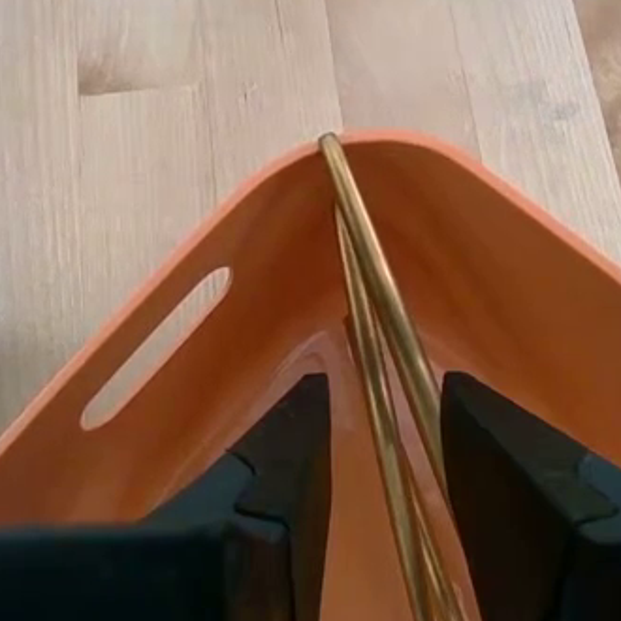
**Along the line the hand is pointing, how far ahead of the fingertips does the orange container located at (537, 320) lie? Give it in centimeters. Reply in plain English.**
Along the gripper's pointing direction, the orange container located at (537, 320) lies ahead of the fingertips by 4.5 cm.

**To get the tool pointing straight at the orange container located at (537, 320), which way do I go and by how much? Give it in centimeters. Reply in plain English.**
The gripper is lined up with the orange container located at (537, 320) once it moves 4.2 cm right and 0.1 cm up.

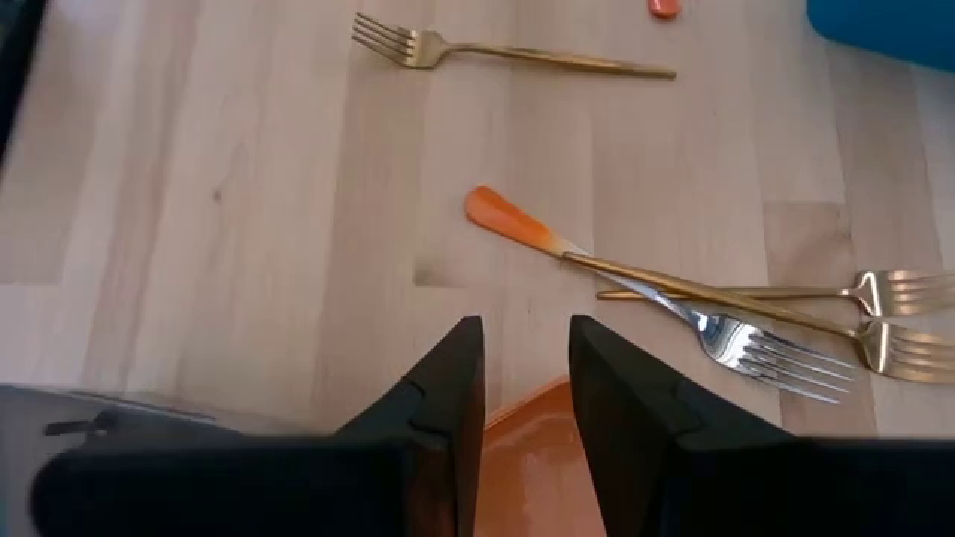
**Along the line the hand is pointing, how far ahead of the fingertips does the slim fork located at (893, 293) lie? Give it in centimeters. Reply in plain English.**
Along the gripper's pointing direction, the slim fork located at (893, 293) lies ahead of the fingertips by 13.8 cm.

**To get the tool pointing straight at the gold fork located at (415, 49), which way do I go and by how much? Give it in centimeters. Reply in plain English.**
The gripper is lined up with the gold fork located at (415, 49) once it moves 4.6 cm left and 7.5 cm up.

